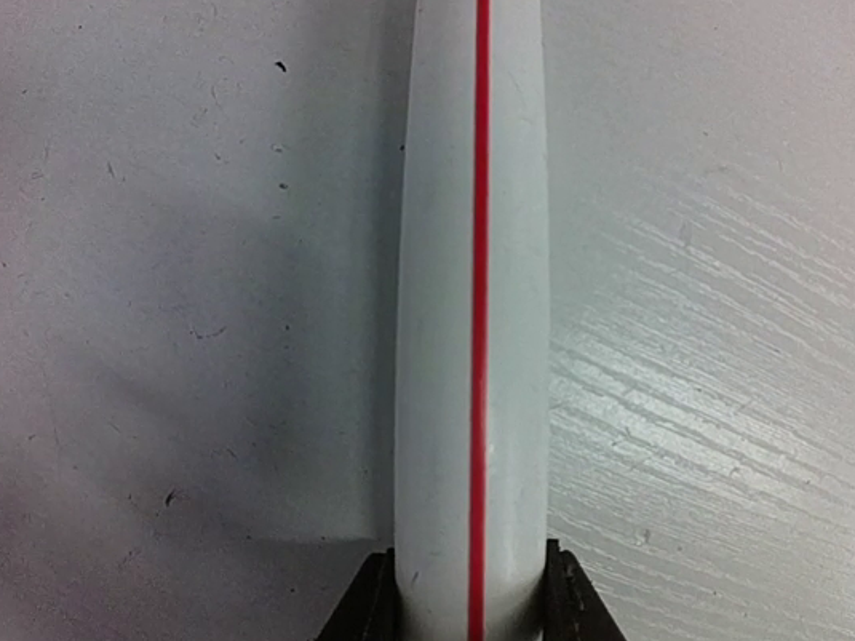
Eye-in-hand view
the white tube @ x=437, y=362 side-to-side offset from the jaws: 6 mm to the left
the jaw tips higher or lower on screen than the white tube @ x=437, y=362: lower
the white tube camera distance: 81 mm
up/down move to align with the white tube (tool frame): 43 mm up
